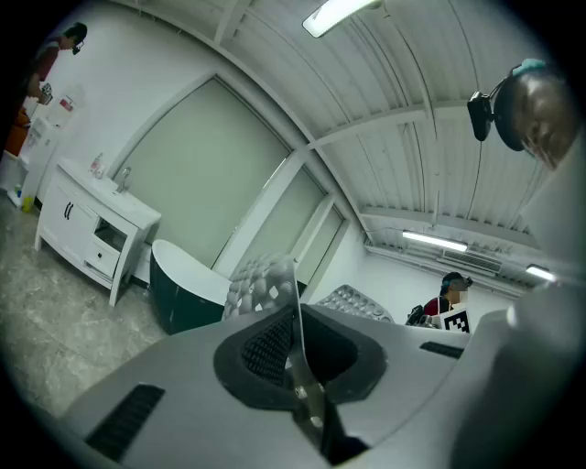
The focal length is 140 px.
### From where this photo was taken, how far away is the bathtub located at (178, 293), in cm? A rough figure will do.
74 centimeters

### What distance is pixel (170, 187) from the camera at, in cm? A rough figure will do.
118 centimeters

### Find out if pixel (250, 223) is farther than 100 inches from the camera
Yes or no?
no

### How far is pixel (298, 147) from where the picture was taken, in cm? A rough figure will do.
182 centimeters

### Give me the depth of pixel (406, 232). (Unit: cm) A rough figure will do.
210 centimeters

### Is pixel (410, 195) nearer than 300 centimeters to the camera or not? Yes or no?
yes

